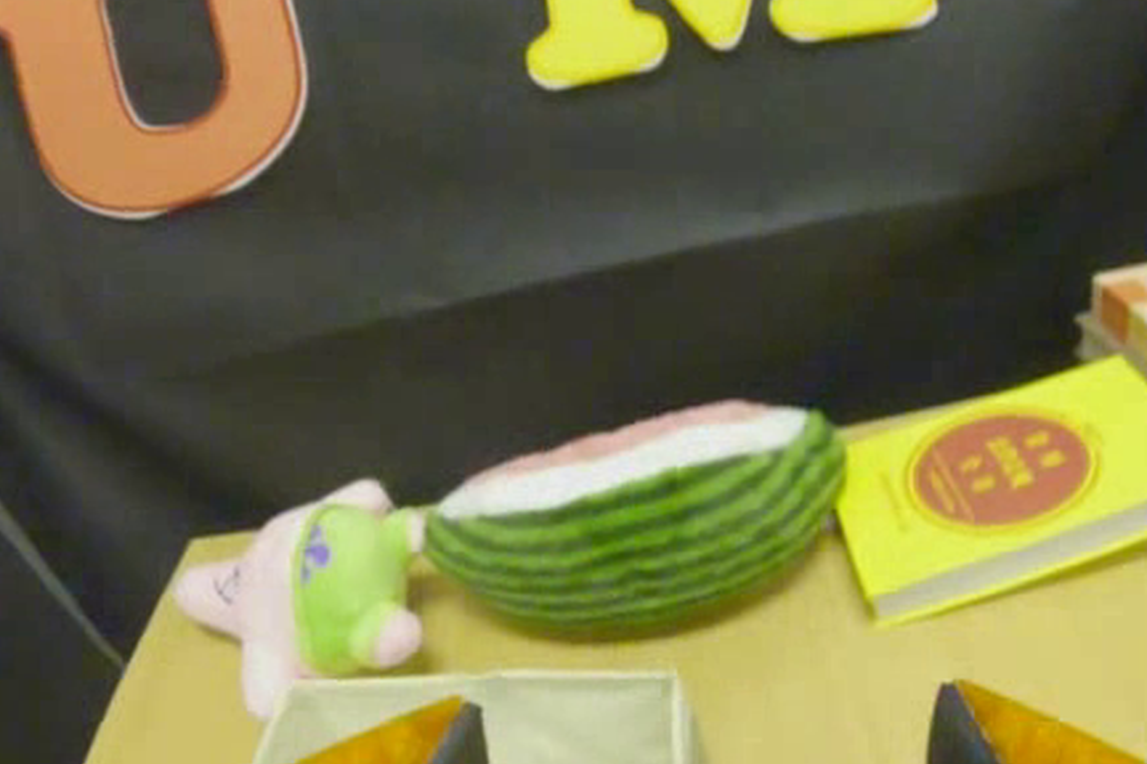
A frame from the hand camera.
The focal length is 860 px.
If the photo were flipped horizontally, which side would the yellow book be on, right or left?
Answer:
left
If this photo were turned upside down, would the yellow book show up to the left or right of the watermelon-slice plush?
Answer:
left
